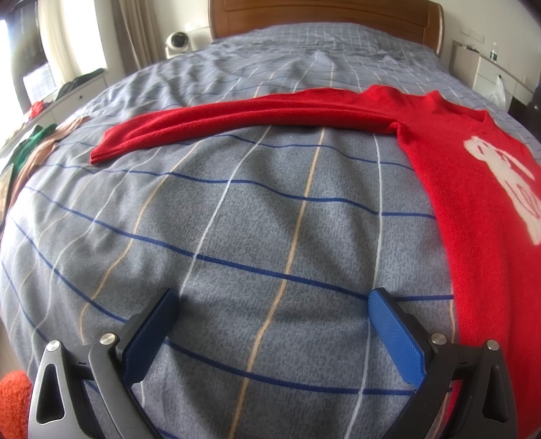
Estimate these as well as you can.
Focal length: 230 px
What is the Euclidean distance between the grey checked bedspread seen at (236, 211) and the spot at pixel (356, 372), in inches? Around 4.0 inches
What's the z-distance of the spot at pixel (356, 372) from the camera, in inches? Around 2.8 inches
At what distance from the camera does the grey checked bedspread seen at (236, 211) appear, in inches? Around 5.0 inches
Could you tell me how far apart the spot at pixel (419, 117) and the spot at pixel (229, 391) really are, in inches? Around 12.6 inches
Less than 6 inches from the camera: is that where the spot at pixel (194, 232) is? Yes
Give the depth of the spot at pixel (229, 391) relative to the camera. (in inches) Around 2.8 inches
